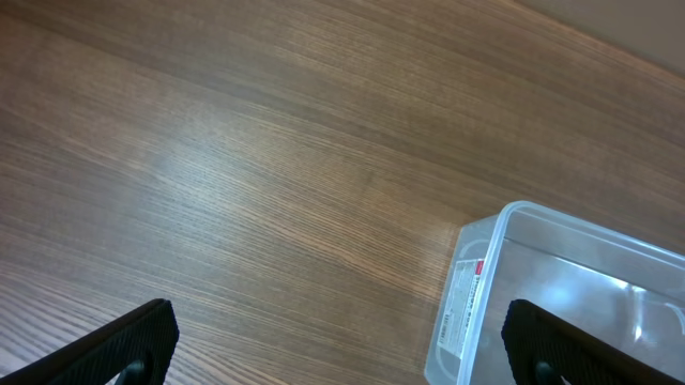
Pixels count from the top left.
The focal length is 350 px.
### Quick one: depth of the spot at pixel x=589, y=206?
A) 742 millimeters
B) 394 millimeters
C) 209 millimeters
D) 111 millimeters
B)

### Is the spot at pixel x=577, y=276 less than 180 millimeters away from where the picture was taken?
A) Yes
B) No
B)

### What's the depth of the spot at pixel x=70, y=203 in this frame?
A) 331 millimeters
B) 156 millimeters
A)

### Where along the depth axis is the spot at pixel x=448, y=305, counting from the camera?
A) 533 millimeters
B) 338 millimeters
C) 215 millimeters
B)

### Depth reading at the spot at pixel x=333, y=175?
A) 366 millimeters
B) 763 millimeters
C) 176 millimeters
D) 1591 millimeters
A)

